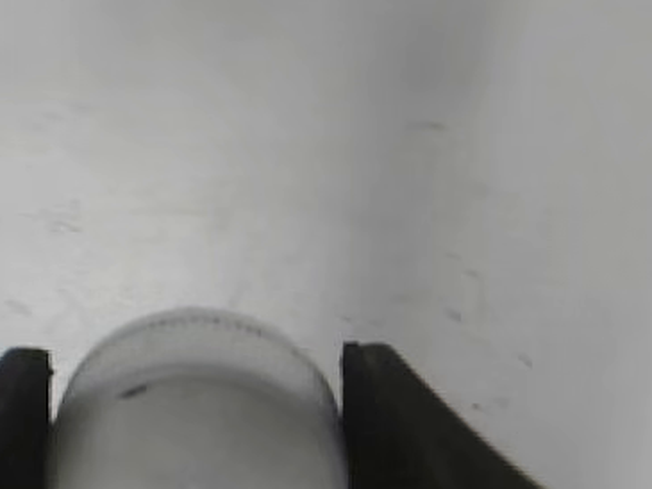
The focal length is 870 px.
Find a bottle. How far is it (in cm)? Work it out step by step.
Location: (197, 484)
Edges: (49, 462), (345, 462)
Apparent size = 345 − 49 = 296 px
Actual size ≈ 3.7 cm
Distance from the camera = focal length × actual size ÷ apparent size = 870 × 3.7 ÷ 296 = 10.9 cm
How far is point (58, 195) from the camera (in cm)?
26.5
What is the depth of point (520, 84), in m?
0.258
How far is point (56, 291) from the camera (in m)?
0.272
